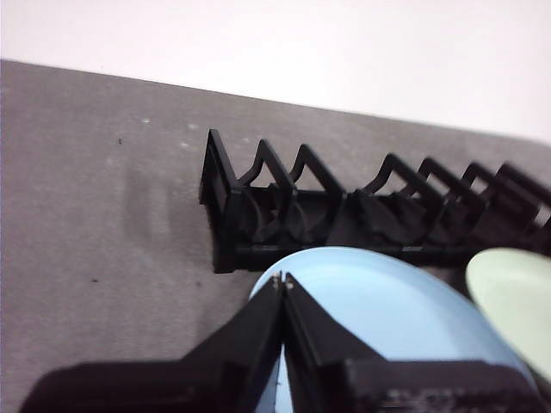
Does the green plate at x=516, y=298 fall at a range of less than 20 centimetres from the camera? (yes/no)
no
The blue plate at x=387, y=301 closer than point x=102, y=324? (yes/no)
no
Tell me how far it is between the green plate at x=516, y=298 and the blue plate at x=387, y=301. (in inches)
about 6.0 inches
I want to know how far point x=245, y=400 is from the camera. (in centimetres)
about 7.3 centimetres
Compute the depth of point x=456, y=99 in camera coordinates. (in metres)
about 0.926 metres
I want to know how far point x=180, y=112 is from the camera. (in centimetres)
about 61.2 centimetres
